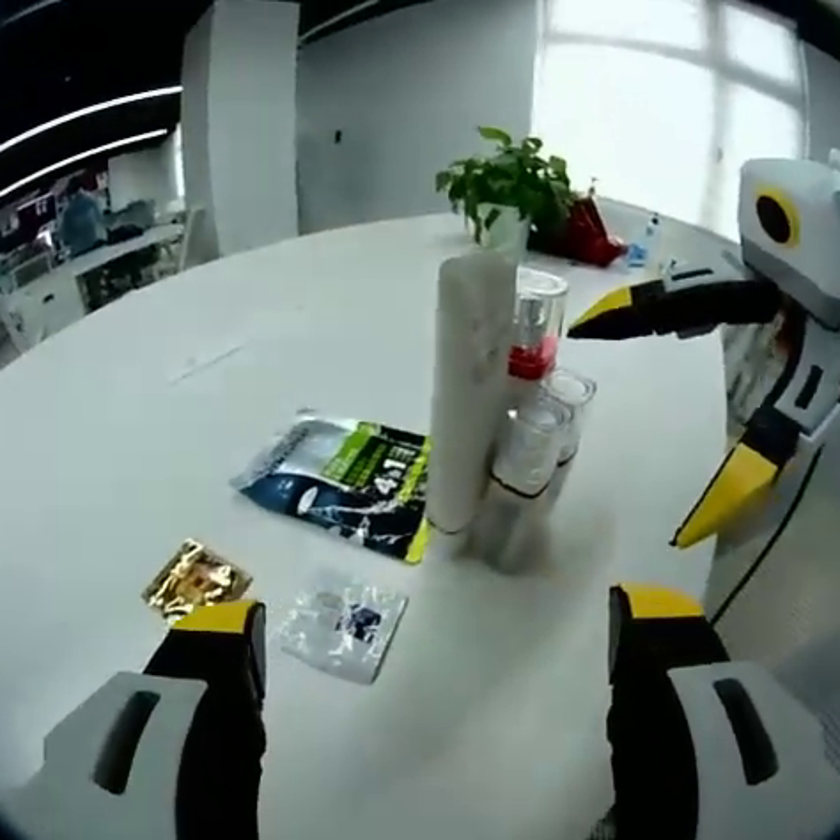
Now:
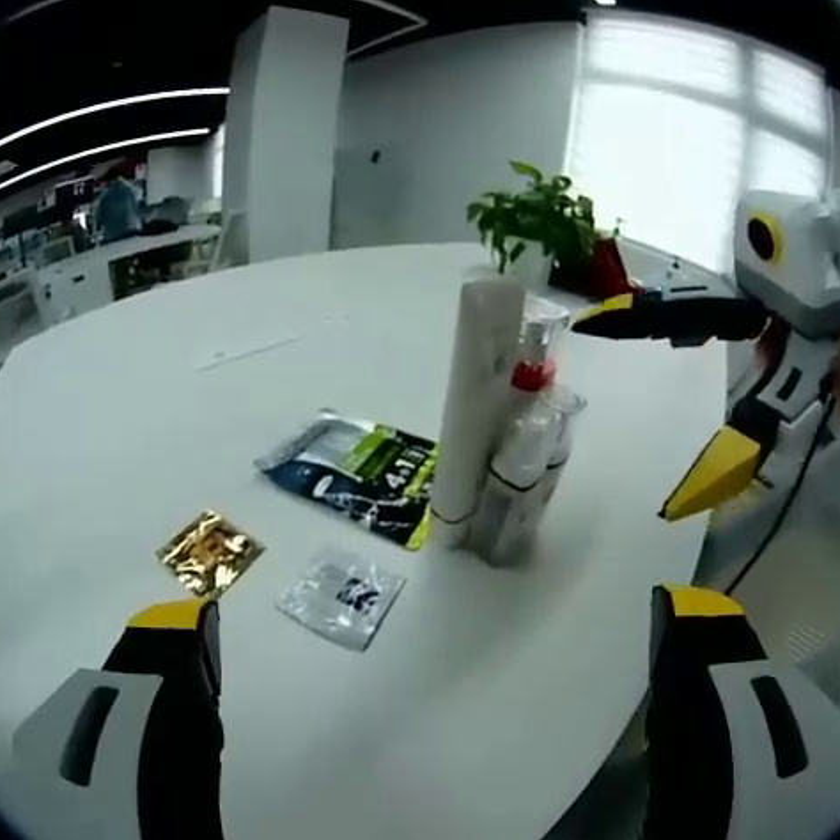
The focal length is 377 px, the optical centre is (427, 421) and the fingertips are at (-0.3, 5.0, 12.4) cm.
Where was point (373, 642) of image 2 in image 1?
[380, 673]
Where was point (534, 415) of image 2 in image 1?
[538, 412]
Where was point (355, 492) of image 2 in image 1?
[343, 504]
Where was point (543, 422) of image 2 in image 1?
[550, 420]
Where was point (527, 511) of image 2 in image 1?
[536, 513]
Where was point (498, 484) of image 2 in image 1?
[502, 492]
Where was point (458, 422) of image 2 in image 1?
[451, 423]
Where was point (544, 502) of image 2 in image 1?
[553, 500]
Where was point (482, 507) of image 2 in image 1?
[485, 514]
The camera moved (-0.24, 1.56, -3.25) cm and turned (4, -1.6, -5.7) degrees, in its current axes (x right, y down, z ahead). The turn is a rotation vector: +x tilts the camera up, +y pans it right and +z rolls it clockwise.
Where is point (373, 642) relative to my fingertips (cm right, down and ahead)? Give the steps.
Same point in image 1: (380, 673)
Lens distortion: too large to triangulate
Depth: about 19.9 cm
Right of the camera: about -3.3 cm
Down from the camera: about 13.4 cm
From the fingertips = (right, down, depth) - fingertips = (-3.3, 13.4, 19.9) - (-0.3, 5.0, 12.4) = (-3.0, 8.4, 7.5) cm
Between the fingers? no
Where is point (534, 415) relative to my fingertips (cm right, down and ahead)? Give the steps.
Same point in image 1: (538, 412)
Lens distortion: small
With the camera's turn undone = (538, 412) rotated by (-4, 1.6, 5.7) degrees = (549, 450)
Parallax in y = 450 - 415 = 35 px
Pixels from centre = 450 - 421 = 29 px
Depth = (focal length * move down - pixels from centre * move ahead) / parallax = (377 * 1.56 - 29 * (-3.25)) / 35 = (588.12 - (-94.25)) / 35 = 682.37 / 35 = 19.5 cm
Right of the camera: about 5.7 cm
Down from the camera: about -0.3 cm
From the fingertips = (right, down, depth) - fingertips = (5.7, -0.3, 19.5) - (-0.3, 5.0, 12.4) = (6.0, -5.3, 7.1) cm
Between the fingers? no
